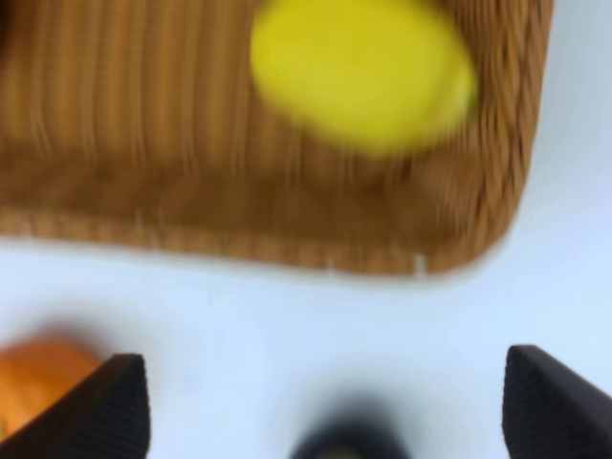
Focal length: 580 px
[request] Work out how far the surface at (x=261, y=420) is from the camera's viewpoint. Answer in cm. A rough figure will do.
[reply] Looks like 33 cm.
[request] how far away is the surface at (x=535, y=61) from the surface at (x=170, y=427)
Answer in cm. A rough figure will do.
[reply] Somewhere around 26 cm.
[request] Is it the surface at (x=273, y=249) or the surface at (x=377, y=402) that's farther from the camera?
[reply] The surface at (x=377, y=402) is the more distant one.
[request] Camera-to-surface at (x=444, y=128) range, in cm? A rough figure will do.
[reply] Somewhere near 24 cm.
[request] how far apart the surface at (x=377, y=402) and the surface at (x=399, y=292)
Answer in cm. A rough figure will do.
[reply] approx 6 cm
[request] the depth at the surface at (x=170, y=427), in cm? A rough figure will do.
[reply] Its depth is about 33 cm.
